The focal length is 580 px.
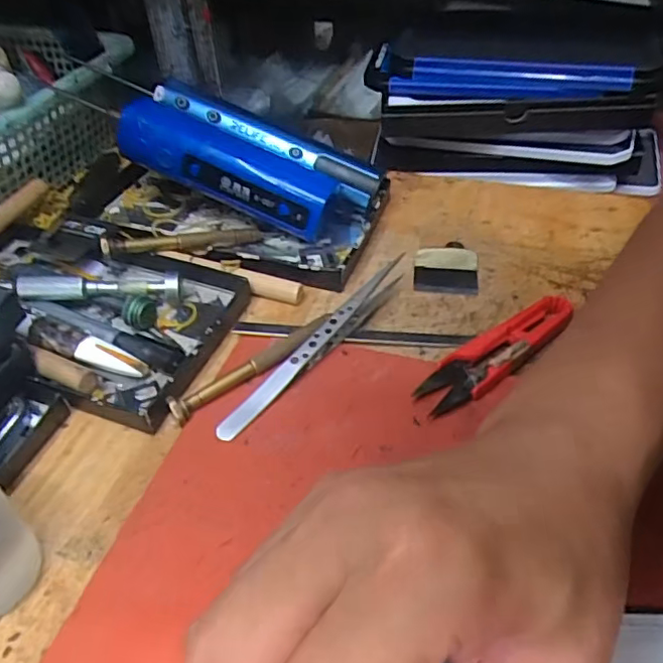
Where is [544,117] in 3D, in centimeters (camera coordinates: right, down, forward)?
(13.9, -14.0, 37.9)

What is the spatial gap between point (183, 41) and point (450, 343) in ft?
0.82

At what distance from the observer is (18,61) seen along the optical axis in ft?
1.36

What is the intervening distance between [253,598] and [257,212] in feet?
0.79

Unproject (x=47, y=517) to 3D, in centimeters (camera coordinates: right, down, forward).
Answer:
(-11.3, 7.4, 23.1)

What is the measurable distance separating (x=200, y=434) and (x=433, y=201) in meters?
0.22

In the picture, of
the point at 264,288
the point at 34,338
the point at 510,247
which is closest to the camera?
the point at 34,338

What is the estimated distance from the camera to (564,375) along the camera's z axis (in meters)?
0.21

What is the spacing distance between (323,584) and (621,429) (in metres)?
0.11

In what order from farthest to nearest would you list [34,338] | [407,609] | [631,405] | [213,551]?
[34,338] > [213,551] > [631,405] > [407,609]

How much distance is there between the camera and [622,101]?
364mm

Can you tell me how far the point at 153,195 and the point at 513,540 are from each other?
1.067 feet

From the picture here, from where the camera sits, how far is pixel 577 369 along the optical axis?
207 mm

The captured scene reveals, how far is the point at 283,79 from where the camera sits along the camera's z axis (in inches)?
29.69

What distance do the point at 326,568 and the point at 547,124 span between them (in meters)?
0.34

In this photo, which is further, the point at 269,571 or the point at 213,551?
the point at 213,551

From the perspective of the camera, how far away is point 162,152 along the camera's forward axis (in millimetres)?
330

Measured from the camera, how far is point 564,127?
1.260ft

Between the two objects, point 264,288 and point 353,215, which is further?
point 353,215

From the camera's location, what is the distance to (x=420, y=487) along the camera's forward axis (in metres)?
0.15

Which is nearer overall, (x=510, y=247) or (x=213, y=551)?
(x=213, y=551)

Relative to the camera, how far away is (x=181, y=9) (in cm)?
34.8

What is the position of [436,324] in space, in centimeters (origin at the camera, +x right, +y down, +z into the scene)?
(5.5, -0.3, 30.2)
